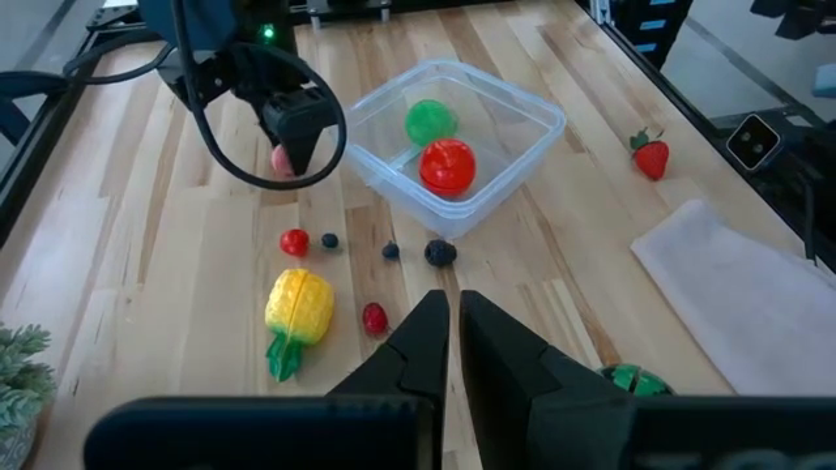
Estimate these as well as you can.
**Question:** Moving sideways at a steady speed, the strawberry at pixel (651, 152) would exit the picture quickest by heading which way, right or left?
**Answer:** Right

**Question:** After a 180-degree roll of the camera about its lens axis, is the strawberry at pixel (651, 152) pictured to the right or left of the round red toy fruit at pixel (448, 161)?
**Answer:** Left

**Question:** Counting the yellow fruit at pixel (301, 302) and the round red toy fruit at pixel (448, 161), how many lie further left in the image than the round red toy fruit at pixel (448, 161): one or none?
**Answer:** One

